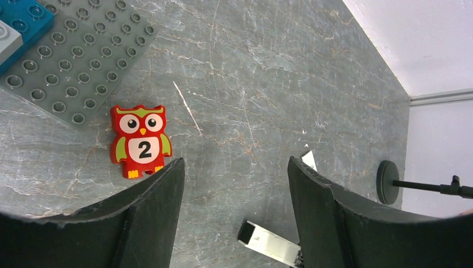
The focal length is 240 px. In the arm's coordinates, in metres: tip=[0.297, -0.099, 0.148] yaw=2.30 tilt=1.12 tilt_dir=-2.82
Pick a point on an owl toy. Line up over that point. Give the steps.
Owl toy: at (140, 148)
Where the gripper would land: (155, 162)
Error right in the picture: about -0.022 m
Error up in the picture: about 0.014 m
Picture right, in the arm's axes = (cos(yaw), sin(yaw)) = (cos(2.30), sin(2.30)) = (-0.666, 0.746)
Picture up, in the arm's axes = (-sin(yaw), cos(yaw)) = (-0.746, -0.666)
Move = error right * picture right + error up * picture up = -0.022 * (-0.666, 0.746) + 0.014 * (-0.746, -0.666) = (0.004, -0.026) m
New position = tip + move = (0.297, -0.099) + (0.004, -0.026) = (0.301, -0.125) m
Length of the move = sqrt(0.004^2 + (-0.026)^2) = 0.026 m
Already lined up (within 0.02 m)? 0.026 >= 0.02, so no
